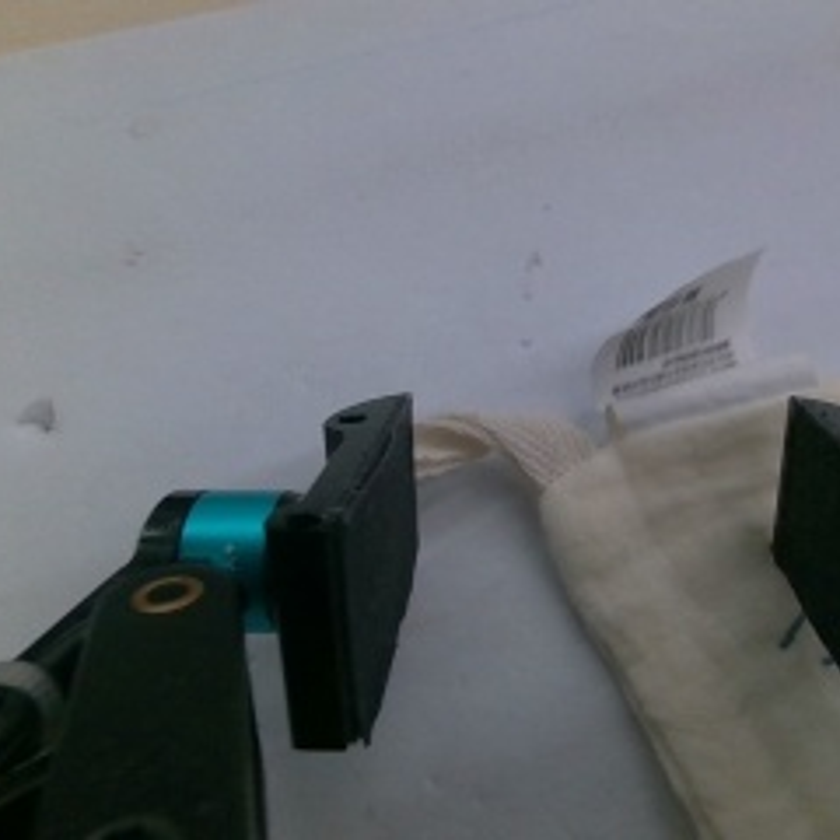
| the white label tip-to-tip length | 0.025 meters |
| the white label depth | 0.107 meters |
